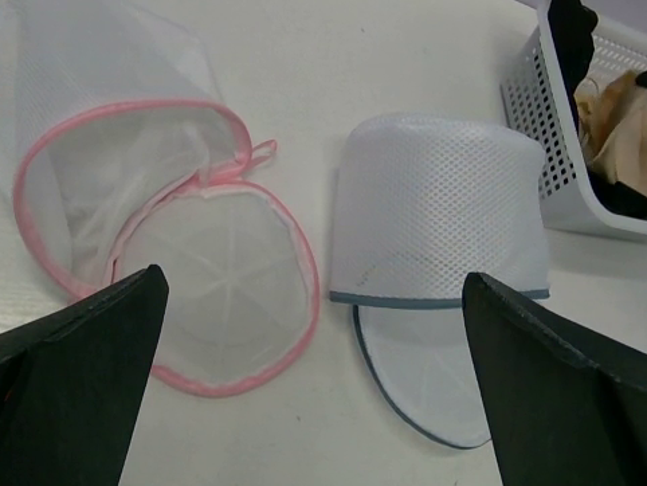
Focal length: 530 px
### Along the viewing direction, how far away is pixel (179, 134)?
It's about 0.374m away.

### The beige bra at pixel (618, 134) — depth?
0.558m.

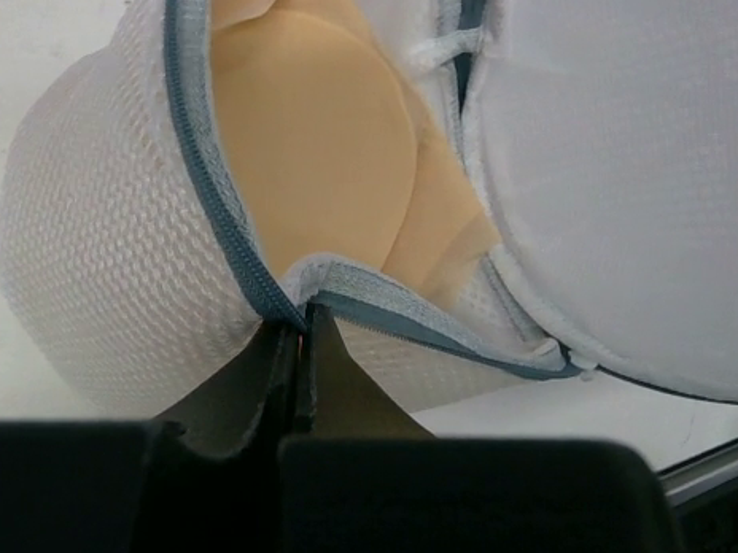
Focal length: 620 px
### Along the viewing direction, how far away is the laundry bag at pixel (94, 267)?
It's about 0.138m away.

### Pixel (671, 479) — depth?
0.412m.

